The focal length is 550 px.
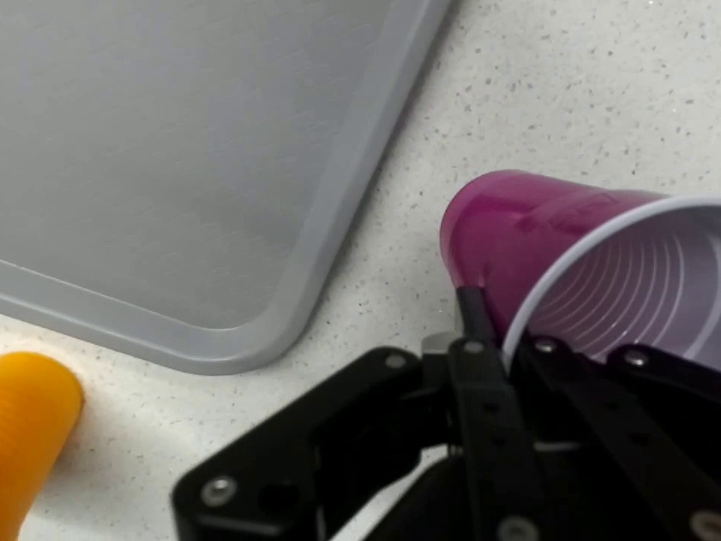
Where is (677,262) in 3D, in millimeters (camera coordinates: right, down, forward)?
(104, -3, 176)

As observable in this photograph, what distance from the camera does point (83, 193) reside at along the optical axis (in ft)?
0.898

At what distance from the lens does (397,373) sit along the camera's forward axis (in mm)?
116

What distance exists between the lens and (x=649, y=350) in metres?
0.122

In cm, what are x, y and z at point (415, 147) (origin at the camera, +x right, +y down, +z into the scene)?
(2.7, -6.0, 26.4)

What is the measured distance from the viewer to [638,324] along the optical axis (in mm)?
191

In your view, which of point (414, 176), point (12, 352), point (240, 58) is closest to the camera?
point (240, 58)

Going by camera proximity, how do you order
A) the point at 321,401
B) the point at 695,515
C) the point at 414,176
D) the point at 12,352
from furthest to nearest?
the point at 12,352, the point at 414,176, the point at 321,401, the point at 695,515

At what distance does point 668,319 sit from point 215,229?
8.15 inches

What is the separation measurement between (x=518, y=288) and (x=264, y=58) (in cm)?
16.8

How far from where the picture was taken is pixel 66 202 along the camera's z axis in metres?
0.276

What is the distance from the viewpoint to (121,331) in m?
0.294

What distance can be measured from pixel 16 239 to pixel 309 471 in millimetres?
262

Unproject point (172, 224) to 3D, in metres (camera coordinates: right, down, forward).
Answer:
(-0.095, -0.023, 0.280)

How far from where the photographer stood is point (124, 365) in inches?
12.64

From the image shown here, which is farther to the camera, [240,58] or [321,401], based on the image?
[240,58]

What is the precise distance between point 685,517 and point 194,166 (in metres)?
0.246

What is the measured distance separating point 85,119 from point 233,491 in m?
0.229

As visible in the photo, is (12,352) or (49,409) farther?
(12,352)

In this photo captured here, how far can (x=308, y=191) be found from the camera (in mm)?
272

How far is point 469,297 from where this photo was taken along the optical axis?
157mm

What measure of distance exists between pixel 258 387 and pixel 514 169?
190mm
